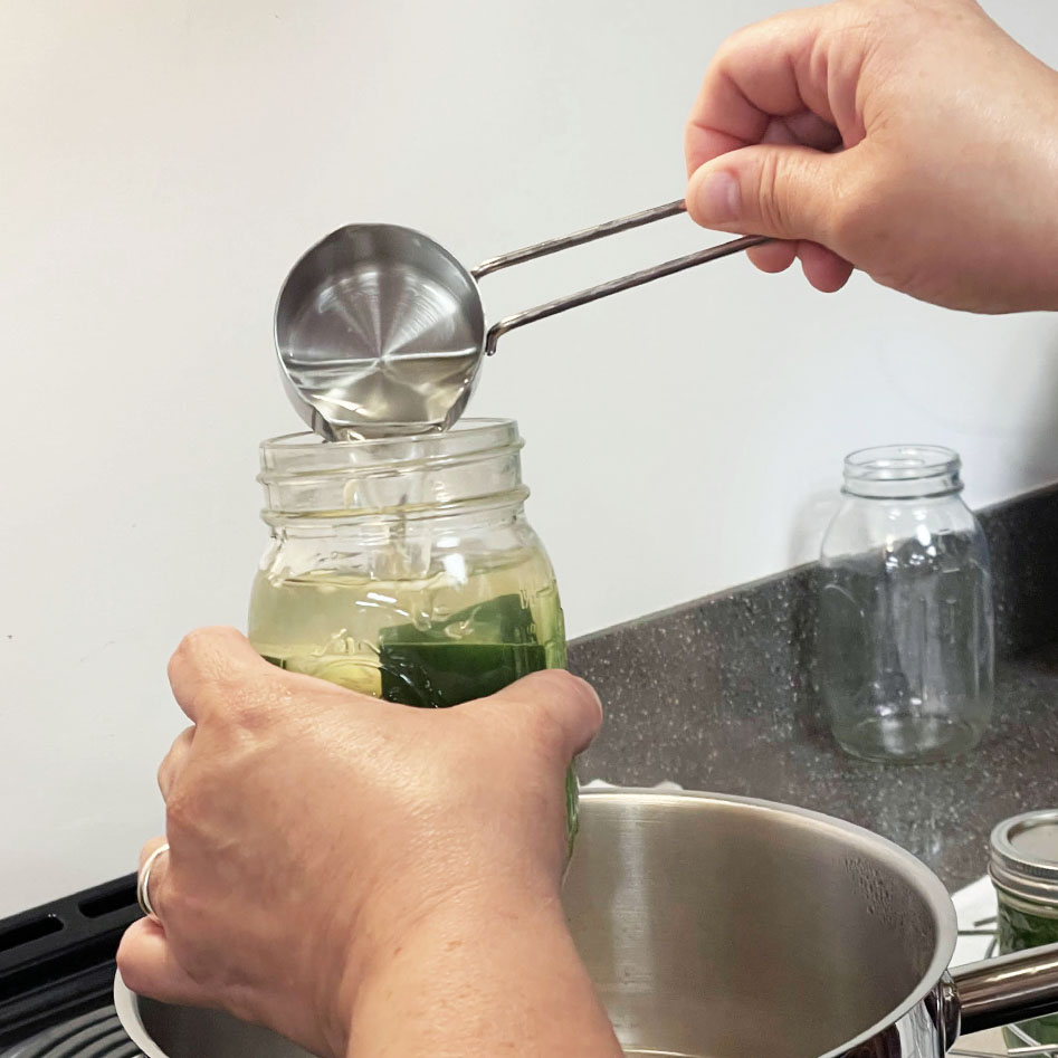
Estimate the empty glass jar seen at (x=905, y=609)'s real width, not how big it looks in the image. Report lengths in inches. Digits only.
3.6

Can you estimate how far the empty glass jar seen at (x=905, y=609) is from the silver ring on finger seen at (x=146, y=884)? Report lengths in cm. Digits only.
62.5

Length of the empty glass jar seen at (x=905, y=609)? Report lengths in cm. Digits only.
17.1

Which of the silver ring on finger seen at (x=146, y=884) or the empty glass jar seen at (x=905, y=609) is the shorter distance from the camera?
silver ring on finger

